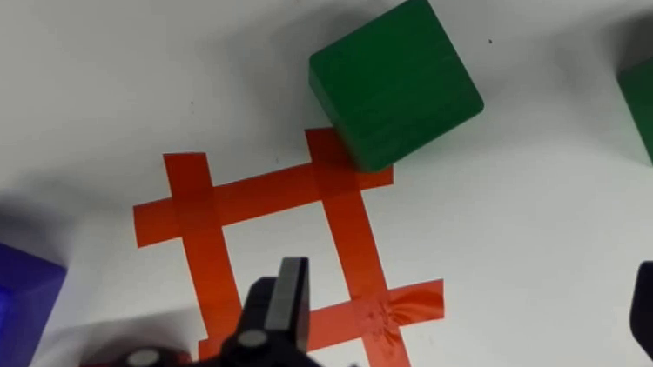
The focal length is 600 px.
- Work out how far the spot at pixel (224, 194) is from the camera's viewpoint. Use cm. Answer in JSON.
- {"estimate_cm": 26.8}
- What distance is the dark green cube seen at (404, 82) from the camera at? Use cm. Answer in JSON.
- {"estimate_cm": 22.0}
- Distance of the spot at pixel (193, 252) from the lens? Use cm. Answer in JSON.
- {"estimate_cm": 26.8}
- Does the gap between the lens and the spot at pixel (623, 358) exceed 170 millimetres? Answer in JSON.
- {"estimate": true}
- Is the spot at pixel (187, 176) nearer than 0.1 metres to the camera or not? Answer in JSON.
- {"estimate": false}
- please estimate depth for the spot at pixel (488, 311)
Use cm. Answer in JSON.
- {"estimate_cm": 27.3}
